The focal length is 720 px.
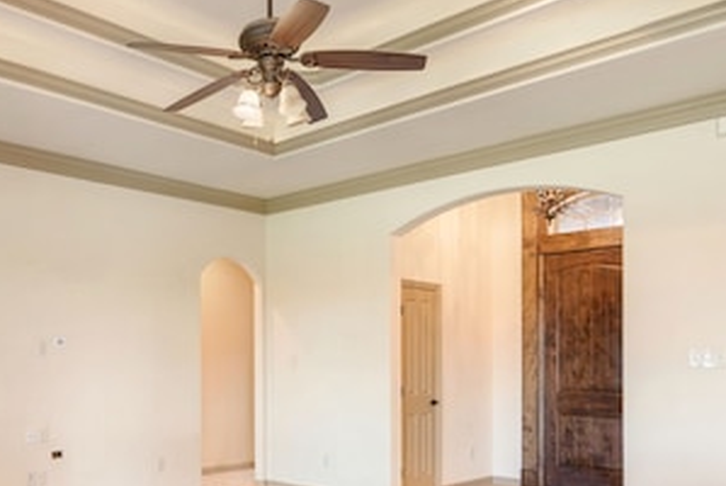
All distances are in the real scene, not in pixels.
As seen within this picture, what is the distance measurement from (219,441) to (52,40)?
17.7ft

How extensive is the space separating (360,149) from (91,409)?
10.1ft

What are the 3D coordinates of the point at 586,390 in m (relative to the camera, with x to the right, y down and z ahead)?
(2.16, 1.50, 7.59)

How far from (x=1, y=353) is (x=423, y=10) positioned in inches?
149

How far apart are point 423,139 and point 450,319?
2537 millimetres

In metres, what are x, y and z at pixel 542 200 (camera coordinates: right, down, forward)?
(1.78, -0.38, 8.10)

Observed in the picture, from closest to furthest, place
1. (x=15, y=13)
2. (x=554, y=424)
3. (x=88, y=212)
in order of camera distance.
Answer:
(x=15, y=13) → (x=88, y=212) → (x=554, y=424)

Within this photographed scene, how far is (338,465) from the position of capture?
6.80m

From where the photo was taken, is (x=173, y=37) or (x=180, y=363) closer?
(x=173, y=37)

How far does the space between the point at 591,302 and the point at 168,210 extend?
4258mm

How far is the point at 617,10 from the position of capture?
14.9 feet

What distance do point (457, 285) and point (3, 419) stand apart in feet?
15.7

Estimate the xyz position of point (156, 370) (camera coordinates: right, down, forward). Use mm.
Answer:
(-1886, 1159, 6288)

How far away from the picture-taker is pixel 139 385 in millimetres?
6112

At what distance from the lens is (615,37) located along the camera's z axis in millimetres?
4528

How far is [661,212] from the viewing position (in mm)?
5446

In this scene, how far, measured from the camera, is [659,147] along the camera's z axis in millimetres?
5513

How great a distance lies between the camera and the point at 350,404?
22.3 ft

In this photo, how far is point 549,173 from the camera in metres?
5.91

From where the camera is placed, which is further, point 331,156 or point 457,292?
point 457,292

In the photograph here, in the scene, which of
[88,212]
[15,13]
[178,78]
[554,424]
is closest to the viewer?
[15,13]

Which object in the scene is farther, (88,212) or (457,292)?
(457,292)

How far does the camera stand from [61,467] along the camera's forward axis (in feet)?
17.6
